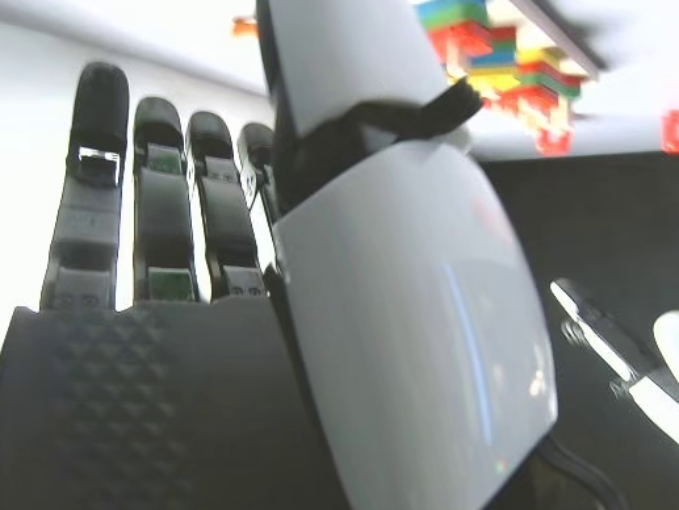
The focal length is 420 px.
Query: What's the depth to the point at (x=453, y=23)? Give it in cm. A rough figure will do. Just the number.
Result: 21
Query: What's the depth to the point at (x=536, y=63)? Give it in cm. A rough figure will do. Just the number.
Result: 27
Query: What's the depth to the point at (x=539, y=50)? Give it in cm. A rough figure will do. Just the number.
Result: 27
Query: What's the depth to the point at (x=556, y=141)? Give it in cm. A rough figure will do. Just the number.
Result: 49
